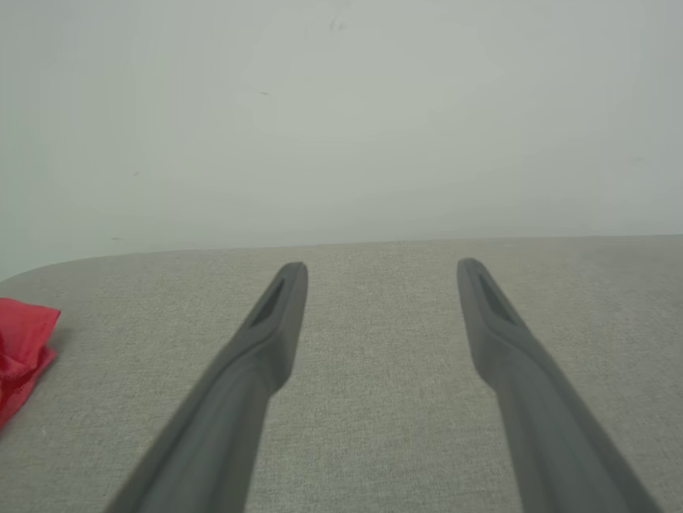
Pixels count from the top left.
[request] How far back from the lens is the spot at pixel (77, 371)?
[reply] Estimated at 30.8 cm.
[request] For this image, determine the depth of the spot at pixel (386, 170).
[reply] The spot at pixel (386, 170) sits about 62.3 cm away.
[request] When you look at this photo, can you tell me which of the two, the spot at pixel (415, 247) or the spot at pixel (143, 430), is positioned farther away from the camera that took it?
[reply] The spot at pixel (415, 247) lies farther out.
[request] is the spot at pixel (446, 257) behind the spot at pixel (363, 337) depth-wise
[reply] Yes
